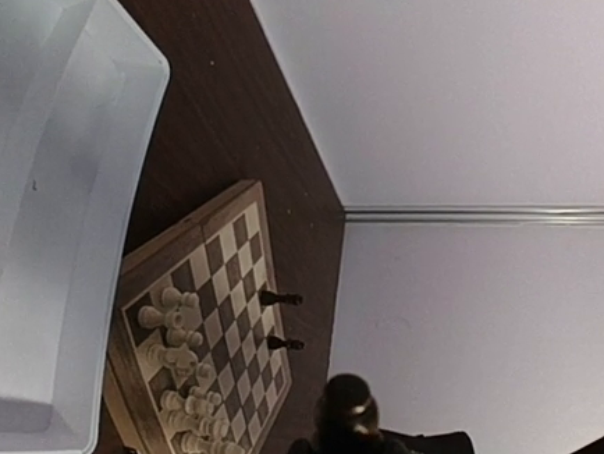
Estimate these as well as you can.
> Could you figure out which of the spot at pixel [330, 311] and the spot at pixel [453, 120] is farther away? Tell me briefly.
the spot at pixel [330, 311]
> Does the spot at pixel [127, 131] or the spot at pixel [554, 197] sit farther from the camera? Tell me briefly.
The spot at pixel [554, 197] is further away.
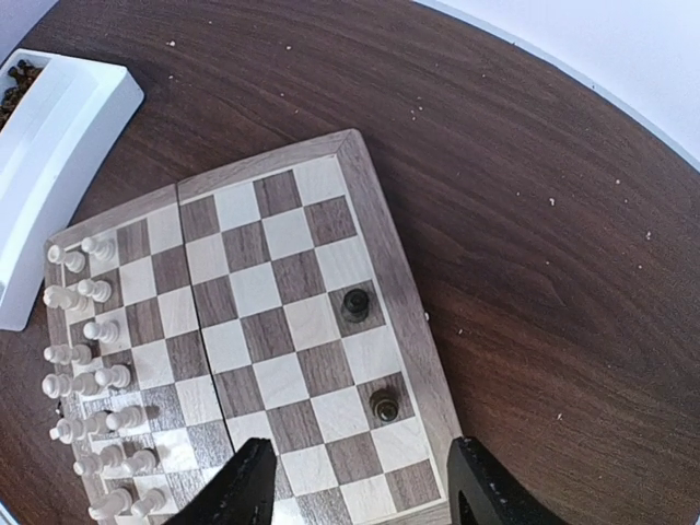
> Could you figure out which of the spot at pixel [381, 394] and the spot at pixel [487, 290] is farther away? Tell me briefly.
the spot at pixel [487, 290]
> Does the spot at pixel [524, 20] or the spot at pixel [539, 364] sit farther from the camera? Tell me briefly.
The spot at pixel [524, 20] is further away.
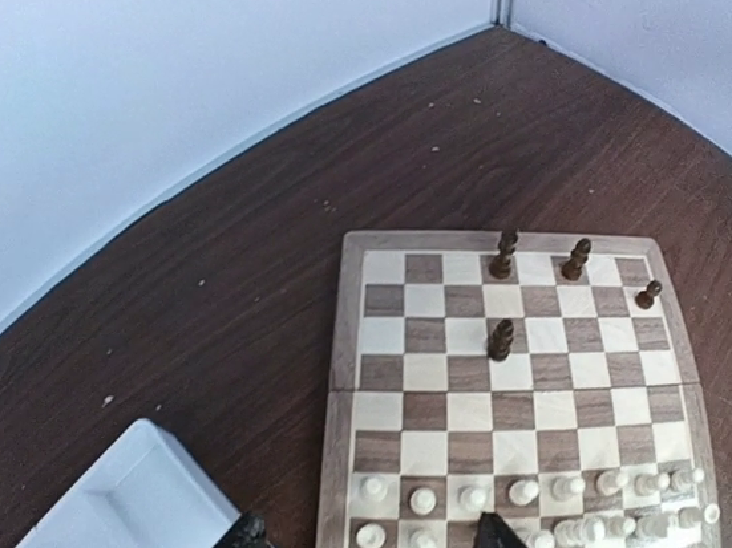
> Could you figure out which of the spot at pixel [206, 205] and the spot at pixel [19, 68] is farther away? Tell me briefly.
the spot at pixel [206, 205]
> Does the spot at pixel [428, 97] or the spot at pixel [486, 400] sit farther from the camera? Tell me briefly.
The spot at pixel [428, 97] is further away.
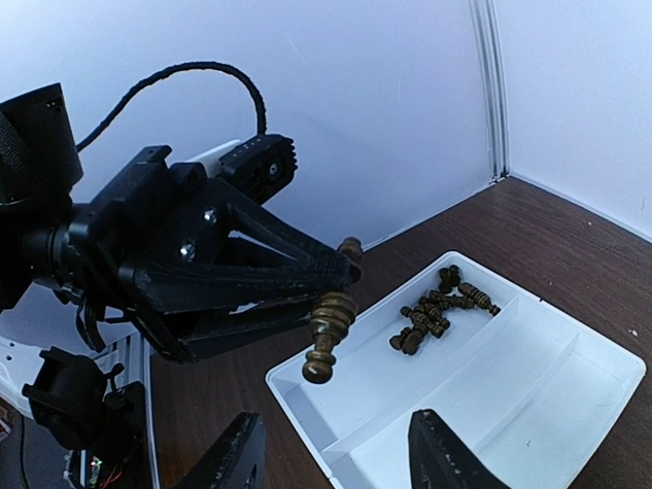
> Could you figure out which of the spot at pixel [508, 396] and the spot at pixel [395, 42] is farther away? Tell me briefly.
the spot at pixel [395, 42]
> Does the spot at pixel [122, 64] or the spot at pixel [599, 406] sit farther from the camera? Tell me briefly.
The spot at pixel [122, 64] is further away.
